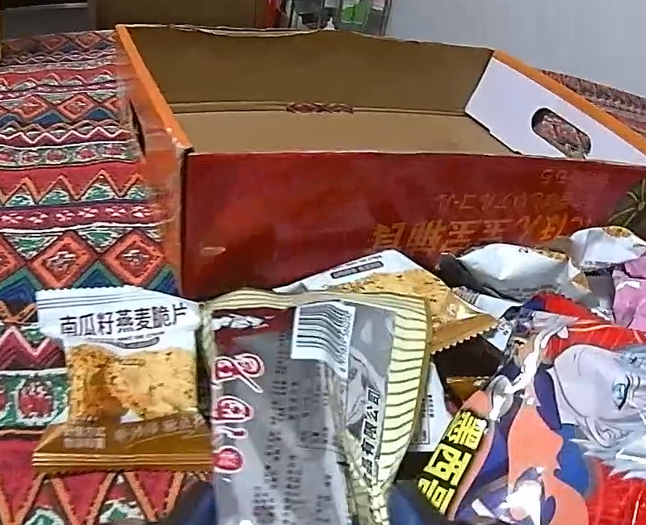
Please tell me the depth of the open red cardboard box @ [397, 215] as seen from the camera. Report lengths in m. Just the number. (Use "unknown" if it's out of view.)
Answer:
0.270
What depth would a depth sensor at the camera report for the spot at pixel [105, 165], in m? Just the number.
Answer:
0.353
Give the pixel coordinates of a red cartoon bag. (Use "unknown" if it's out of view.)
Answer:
[615, 433]
